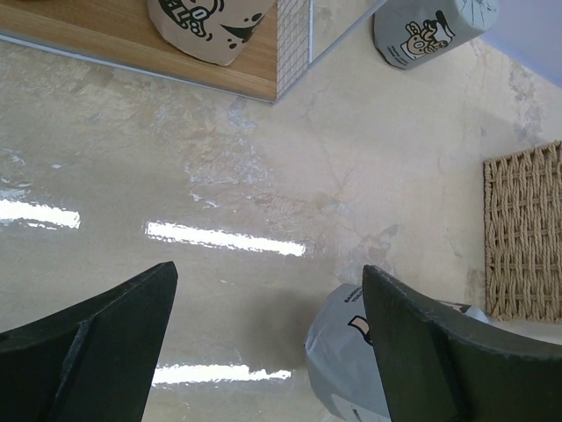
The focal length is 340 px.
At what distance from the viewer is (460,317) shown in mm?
87

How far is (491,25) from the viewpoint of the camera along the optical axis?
41.0cm

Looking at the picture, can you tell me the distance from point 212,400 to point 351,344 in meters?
0.15

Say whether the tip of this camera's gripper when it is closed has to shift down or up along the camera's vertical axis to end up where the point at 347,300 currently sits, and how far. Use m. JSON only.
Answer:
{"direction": "down", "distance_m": 0.045}

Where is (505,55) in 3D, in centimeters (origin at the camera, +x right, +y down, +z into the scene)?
(40.8, -29.4, 63.1)

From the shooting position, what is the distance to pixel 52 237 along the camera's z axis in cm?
26.7

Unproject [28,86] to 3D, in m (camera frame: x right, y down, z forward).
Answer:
(-0.207, -0.102, 0.272)

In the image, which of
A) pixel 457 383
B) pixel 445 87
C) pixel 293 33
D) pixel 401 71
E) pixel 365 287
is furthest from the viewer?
pixel 445 87

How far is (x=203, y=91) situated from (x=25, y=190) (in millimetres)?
177

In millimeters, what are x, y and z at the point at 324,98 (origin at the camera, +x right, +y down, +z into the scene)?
(46, -139, 414)

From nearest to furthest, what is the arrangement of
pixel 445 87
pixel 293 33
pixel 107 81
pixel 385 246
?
1. pixel 107 81
2. pixel 293 33
3. pixel 385 246
4. pixel 445 87

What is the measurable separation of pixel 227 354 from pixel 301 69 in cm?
27.5

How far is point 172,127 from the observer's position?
323 mm

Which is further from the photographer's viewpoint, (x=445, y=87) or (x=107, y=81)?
(x=445, y=87)

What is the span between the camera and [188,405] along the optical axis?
297 mm

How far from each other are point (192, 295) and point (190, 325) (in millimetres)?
26

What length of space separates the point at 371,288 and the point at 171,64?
289mm

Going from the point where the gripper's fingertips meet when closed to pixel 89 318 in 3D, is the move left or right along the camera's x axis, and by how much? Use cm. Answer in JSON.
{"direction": "left", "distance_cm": 4.1}

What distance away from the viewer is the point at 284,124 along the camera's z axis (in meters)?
0.38

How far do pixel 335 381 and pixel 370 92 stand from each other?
1.171ft

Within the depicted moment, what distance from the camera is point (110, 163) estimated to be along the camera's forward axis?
0.29 meters

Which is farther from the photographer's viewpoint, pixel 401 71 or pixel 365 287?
pixel 401 71

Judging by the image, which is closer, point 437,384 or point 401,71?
point 437,384

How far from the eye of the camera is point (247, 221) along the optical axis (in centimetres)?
34.6

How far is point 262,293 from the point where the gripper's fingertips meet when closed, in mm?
203

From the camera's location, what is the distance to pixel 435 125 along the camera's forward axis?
50.6cm

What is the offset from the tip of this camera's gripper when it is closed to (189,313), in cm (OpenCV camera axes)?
(-8.0, 6.5, 15.9)
